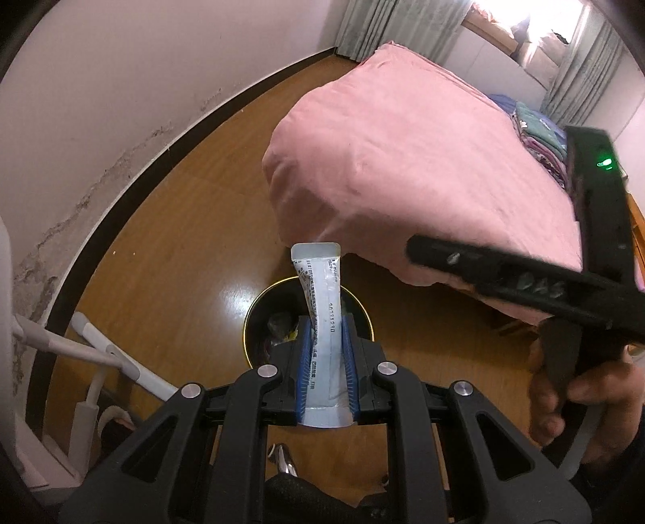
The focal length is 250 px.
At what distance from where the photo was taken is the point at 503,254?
0.251 feet

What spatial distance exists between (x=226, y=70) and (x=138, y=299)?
3.335ft

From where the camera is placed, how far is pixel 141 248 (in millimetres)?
656

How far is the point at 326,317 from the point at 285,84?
1784mm

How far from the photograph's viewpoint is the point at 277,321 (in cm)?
57.5

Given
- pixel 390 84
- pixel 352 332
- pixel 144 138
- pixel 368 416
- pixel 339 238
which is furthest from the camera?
pixel 390 84

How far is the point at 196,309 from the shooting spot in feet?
2.047

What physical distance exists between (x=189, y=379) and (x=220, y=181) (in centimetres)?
69.3

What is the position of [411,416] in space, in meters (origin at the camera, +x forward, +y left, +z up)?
(0.055, -0.024, -0.042)

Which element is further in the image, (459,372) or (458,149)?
(459,372)

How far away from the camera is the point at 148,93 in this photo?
1.655ft

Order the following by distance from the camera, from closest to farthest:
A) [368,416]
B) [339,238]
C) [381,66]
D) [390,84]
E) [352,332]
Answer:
[368,416]
[352,332]
[339,238]
[390,84]
[381,66]

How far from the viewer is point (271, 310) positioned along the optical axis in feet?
1.778

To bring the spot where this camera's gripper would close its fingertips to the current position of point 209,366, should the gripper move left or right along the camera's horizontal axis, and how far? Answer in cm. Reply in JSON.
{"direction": "left", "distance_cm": 30.2}

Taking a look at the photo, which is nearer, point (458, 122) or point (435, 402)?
point (435, 402)

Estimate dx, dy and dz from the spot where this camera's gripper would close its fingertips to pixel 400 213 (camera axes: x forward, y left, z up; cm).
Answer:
(28.3, -13.4, 12.1)

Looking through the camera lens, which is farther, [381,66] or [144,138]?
[381,66]

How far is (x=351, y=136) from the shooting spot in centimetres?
44.7

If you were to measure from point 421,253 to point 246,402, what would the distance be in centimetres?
11.4

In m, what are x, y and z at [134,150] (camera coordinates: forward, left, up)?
(0.584, 0.635, 0.375)

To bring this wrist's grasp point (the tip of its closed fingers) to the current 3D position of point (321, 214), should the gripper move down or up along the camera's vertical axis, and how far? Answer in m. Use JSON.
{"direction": "up", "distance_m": 0.125}

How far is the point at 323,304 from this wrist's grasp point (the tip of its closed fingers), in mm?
12

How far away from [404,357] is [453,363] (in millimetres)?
207

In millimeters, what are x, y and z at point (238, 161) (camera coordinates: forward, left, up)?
(921, 352, 414)

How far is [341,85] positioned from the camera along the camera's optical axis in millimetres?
579

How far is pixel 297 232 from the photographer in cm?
53.9

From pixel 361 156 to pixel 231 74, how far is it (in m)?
0.971
